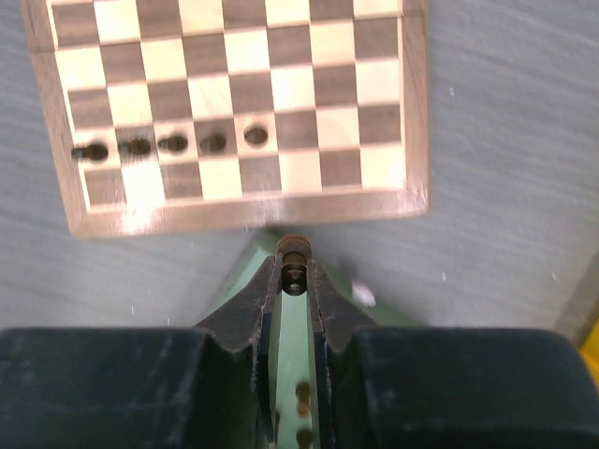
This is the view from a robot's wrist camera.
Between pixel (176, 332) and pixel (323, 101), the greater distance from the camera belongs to pixel (323, 101).
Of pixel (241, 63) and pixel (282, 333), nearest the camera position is pixel (241, 63).
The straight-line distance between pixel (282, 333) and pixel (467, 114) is 24.2 centimetres.
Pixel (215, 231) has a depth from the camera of 31.4 centimetres.
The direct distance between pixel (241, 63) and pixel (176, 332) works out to 26.2 centimetres.
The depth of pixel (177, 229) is 29.0 centimetres.
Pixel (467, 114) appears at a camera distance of 28.9 centimetres.
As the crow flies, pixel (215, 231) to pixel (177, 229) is 3.5 centimetres.
